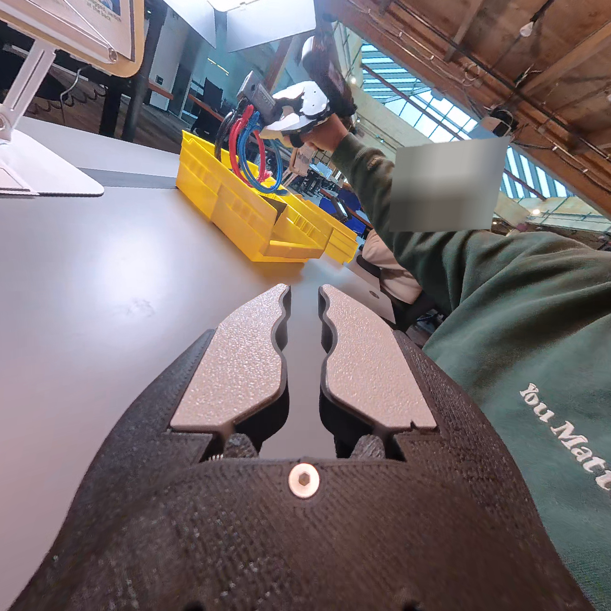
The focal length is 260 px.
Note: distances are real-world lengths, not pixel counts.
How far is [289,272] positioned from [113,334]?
34.4 centimetres

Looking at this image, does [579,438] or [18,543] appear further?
[579,438]

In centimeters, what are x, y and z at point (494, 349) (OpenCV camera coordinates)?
(21.6, 5.0, 29.4)

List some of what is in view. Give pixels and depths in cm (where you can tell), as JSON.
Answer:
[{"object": "switch", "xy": [254, 91], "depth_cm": 47.4}, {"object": "grey table", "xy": [98, 264], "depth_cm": 25.7}, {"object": "bin", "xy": [251, 211], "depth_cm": 42.7}, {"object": "hanging cords", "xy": [248, 149]}]

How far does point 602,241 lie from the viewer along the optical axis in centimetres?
475.1

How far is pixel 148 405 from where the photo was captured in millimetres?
68

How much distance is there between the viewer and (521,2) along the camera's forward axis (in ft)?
9.319

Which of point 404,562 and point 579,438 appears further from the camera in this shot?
point 579,438

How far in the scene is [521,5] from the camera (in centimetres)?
288.0

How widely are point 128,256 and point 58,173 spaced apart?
0.574 feet

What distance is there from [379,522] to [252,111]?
1.970ft

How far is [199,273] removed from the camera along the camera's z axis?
0.341m

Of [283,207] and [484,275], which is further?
[283,207]

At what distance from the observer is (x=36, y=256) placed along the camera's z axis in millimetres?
225

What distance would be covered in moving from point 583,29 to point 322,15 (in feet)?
11.453

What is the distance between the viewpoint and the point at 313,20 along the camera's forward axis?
52.8 centimetres

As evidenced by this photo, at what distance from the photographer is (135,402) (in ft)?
0.227

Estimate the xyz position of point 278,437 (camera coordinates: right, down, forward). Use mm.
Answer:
(-23, 113, 220)
